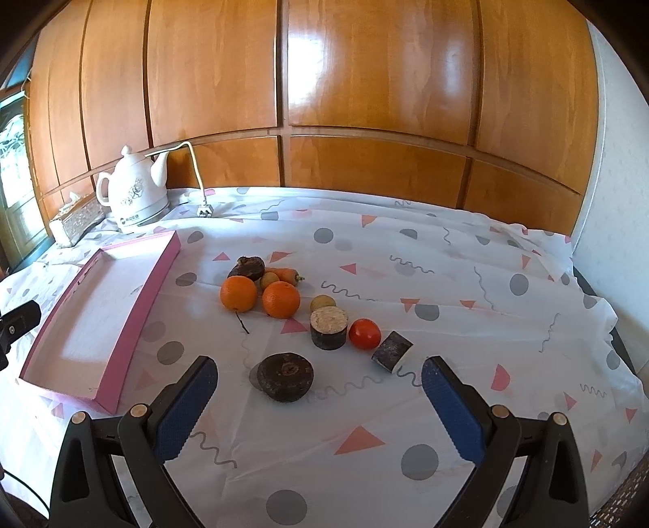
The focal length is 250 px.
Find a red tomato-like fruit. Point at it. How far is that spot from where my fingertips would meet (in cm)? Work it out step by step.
Where the fingertips would meet: at (320, 352), depth ≈ 12.9 cm
Red tomato-like fruit: at (364, 332), depth ≈ 21.9 cm
Forward = object depth - fingertip depth = 21.9 - 12.9 = 9.0 cm
Right of the fingertips ≈ 4.0 cm
Down from the fingertips ≈ 0.8 cm
Straight-line distance = √(forward² + right² + down²) = √(9.0² + 4.0² + 0.8²) = 9.9 cm
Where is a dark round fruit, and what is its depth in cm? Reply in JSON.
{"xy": [284, 376], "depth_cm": 18.1}
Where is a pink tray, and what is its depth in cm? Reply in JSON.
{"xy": [109, 330], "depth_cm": 21.9}
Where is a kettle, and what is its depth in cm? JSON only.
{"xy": [136, 198], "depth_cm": 41.0}
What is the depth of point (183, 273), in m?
0.31
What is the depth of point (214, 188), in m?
0.52
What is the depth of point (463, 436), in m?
0.06
